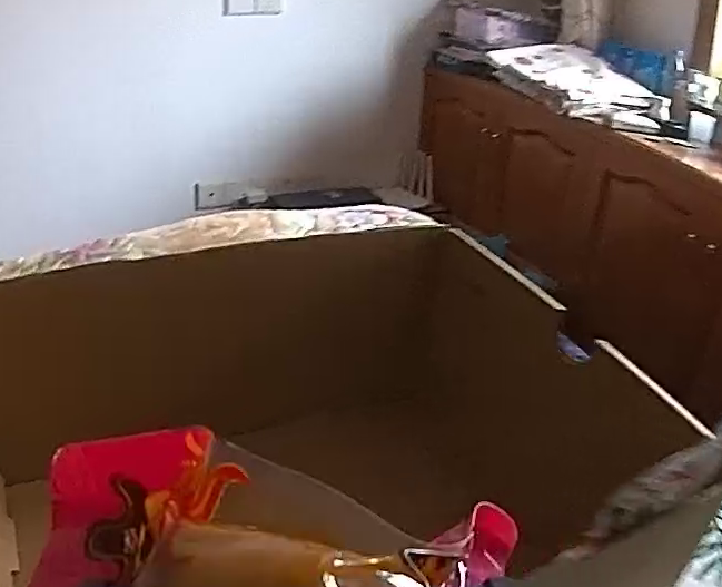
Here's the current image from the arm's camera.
What distance separates the open cardboard box at (265, 333) from the camera? Use meters. No need to be exact.
0.38 m
Between point (622, 560) and point (325, 6), how much farther out is the latter? Use meters. No need to be exact.
1.78 m
I want to know how far point (37, 205) is from the camera. Use meters. No need to be exact.
1.84 m
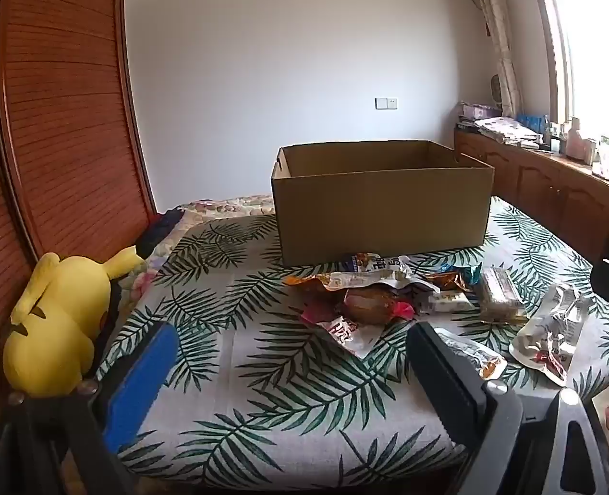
What distance separates the open cardboard box at (382, 199) from the camera? Use meters. No need to be exact.
0.36 m
Between the leaf-print cushion at (248, 394) and the yellow plush toy at (60, 322), how much farther out is the latter? Use meters. No need to be exact.
0.21 m
I want to know how far point (154, 175) is from the camera. Use meters. No need to be exact.
2.14 m
